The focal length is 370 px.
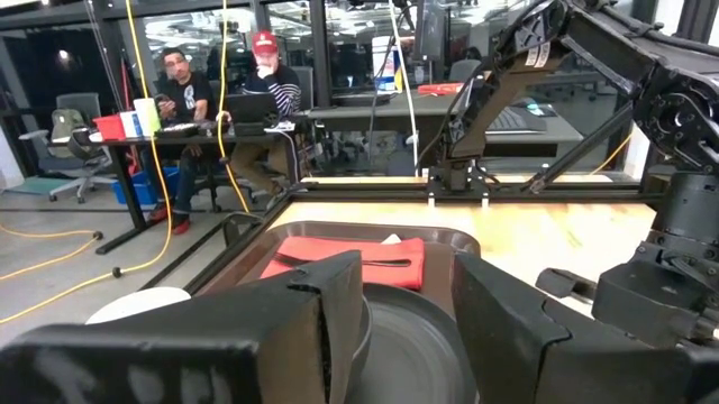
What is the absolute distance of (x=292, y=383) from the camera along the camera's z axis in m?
0.037

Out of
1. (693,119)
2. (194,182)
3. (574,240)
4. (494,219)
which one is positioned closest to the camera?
(693,119)

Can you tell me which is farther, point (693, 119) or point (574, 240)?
point (574, 240)

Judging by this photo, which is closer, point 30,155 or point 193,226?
point 193,226

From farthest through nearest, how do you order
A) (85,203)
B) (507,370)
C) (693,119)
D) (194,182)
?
(85,203)
(194,182)
(693,119)
(507,370)

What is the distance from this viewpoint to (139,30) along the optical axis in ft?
10.420

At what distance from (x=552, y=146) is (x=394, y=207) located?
487mm

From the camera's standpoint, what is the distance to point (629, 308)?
0.259 meters

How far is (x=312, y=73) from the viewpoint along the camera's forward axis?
94.73 inches

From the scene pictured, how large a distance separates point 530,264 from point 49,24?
4.265 m

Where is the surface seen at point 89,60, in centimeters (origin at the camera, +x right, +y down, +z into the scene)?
(-249.1, -132.7, 327.5)

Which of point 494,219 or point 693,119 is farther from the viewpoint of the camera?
point 494,219

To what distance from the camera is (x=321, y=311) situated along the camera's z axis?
0.065 metres

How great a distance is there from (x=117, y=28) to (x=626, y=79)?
12.816 feet

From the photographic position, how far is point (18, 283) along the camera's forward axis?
6.678ft

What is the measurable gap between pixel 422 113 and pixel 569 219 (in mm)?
477

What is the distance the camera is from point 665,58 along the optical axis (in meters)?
0.293

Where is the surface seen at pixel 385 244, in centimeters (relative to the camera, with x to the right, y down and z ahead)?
(3.6, 6.0, 56.4)

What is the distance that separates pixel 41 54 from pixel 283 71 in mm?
2683

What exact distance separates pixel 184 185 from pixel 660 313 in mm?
2716

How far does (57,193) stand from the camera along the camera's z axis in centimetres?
315.2

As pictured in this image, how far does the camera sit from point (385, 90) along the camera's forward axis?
4.349 feet

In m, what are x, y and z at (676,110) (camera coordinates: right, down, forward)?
(0.246, -0.074, 0.281)
